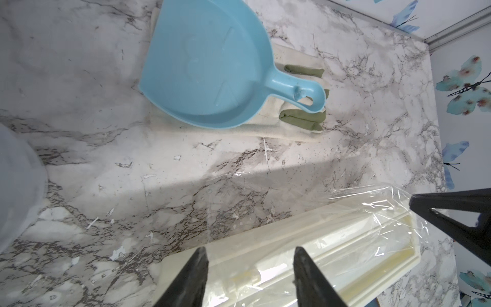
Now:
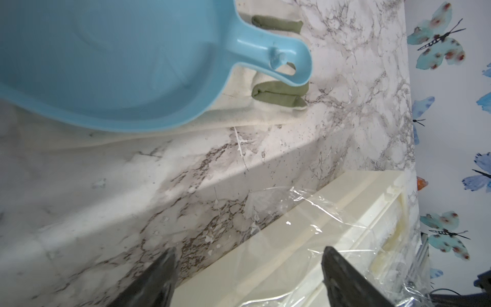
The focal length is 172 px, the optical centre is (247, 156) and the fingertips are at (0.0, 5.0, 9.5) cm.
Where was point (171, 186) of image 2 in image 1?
[216, 170]
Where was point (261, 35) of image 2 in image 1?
[288, 78]
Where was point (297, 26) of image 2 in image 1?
[319, 72]
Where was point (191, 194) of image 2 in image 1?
[228, 179]
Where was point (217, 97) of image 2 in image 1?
[254, 115]
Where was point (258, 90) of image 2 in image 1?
[284, 114]
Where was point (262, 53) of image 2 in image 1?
[288, 89]
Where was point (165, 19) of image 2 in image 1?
[229, 66]
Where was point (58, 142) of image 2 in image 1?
[164, 128]
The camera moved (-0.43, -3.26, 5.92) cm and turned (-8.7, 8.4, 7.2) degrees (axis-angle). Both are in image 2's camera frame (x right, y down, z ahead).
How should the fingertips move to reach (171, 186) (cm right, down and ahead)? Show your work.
Same point in image 1: (216, 170)
Lens distortion: small
Corrected for the turn = (216, 170) rotated by (8.7, -8.4, -7.2) degrees = (190, 149)
Shift in y = 149 - 186 = -37 px
Pixels from centre = 149 - 156 = -7 px
Depth = (focal length * move down - pixels from centre * move ahead) / shift = (172 * (-3.26) - (-7) * 5.92) / (-37) = (-560.72 - (-41.44)) / (-37) = -519.28 / (-37) = 14.0 cm
Right of the camera: about -6.3 cm
Down from the camera: about 2.3 cm
Offset = (right, down, depth) - fingertips = (-6.3, 2.3, 14.0) - (0.0, 5.0, 9.5) = (-6.3, -2.7, 4.5) cm
Between the fingers? no
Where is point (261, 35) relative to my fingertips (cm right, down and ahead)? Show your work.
Same point in image 1: (288, 78)
Lens distortion: small
Corrected for the turn = (288, 78) rotated by (8.7, -8.4, -7.2) degrees = (252, 43)
Shift in x = 252 - 261 = -9 px, too small to triangulate
Depth: about 13.7 cm
Right of the camera: about 1.1 cm
Down from the camera: about -9.1 cm
Offset = (right, down, depth) - fingertips = (1.1, -9.1, 13.7) - (0.0, 5.0, 9.5) = (1.1, -14.1, 4.2) cm
Between the fingers? no
